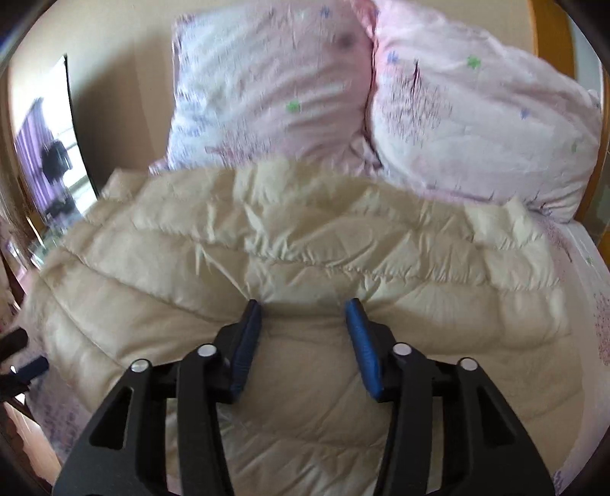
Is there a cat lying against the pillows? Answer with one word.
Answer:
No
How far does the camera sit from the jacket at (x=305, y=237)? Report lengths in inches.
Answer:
Roughly 5.3 inches
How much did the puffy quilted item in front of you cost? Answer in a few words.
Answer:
Can't tell from the photo.
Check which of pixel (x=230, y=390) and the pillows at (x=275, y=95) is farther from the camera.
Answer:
The pillows at (x=275, y=95)
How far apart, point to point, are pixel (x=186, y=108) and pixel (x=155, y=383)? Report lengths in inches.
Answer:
Roughly 18.3 inches
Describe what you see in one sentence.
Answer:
A cream quilted item that looks like a puffer jacket lies on a bed in front of two pale patterned pillows, with my black gripper fingers reaching toward it.
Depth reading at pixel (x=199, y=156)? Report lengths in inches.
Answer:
Roughly 14.8 inches
